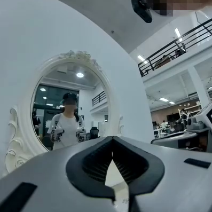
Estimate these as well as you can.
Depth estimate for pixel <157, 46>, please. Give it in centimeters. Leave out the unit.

314.6

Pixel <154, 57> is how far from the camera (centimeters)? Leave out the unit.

277.9

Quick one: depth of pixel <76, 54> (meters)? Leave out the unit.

0.450

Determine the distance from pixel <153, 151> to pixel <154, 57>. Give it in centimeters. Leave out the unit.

400.0

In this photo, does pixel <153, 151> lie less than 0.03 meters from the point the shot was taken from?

no

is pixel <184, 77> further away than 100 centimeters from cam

yes

